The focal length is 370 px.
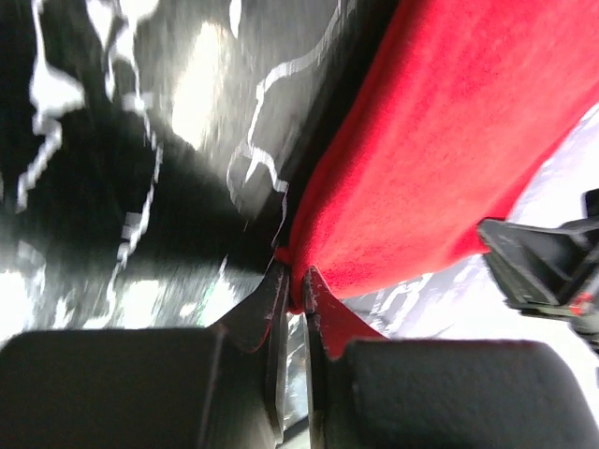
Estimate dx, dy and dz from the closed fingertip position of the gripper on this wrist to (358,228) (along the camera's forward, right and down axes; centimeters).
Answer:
(0.2, 2.6, -1.9)

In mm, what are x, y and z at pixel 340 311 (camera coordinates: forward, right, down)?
(95, 10, 22)

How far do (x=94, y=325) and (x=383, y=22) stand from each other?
12.2 cm

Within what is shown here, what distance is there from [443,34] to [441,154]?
0.054 metres

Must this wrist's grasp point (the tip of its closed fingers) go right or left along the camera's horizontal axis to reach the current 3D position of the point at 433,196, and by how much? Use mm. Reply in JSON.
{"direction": "right", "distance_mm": 66}

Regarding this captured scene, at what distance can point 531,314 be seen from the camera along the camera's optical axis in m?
0.309

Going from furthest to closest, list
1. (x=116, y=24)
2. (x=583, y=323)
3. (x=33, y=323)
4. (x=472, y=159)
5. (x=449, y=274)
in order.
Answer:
(x=449, y=274) > (x=583, y=323) > (x=472, y=159) > (x=33, y=323) > (x=116, y=24)

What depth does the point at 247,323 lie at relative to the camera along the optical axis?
86mm

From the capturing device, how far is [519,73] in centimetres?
15.3

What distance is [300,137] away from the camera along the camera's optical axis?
0.113 m

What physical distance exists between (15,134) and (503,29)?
146mm

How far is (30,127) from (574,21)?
0.203 m

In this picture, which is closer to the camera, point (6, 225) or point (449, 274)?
point (6, 225)

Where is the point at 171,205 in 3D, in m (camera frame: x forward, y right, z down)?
(0.097, -0.034, -0.006)

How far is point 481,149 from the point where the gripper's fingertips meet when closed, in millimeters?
111

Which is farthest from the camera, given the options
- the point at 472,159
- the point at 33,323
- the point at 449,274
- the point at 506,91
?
the point at 449,274

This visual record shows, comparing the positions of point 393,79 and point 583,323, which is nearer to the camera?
point 393,79

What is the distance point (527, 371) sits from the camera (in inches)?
1.26

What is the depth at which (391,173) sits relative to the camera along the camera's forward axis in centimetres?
13.8

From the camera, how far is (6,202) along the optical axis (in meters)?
0.071

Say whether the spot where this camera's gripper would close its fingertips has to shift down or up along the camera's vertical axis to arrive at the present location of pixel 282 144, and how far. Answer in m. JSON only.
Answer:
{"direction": "up", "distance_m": 0.044}

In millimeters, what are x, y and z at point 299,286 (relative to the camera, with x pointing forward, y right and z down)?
(138, -1, 22)

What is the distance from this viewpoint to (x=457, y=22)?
111 mm

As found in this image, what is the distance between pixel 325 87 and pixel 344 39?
0.014 m

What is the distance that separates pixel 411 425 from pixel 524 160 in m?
0.258

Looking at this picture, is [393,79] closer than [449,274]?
Yes

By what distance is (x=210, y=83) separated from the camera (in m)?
0.084
